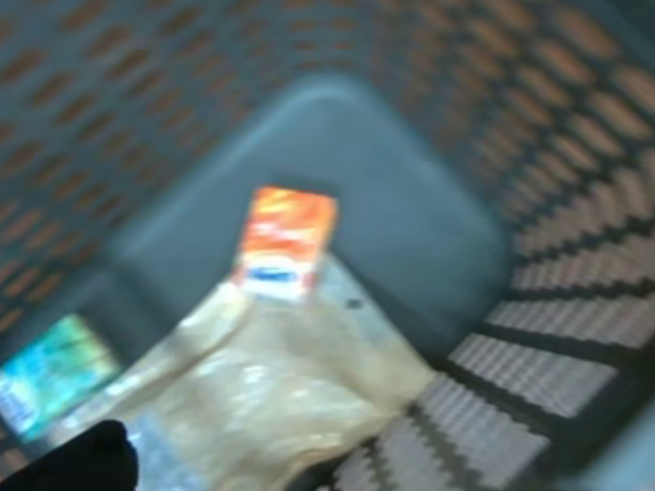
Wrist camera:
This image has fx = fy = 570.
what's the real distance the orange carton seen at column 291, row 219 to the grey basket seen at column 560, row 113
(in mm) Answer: Approx. 194 millimeters
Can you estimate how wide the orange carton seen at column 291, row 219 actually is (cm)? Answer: Approx. 5.6 centimeters
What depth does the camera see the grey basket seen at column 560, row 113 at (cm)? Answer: Approx. 28.0 centimeters
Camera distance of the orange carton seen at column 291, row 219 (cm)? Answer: Approx. 39.6 centimeters
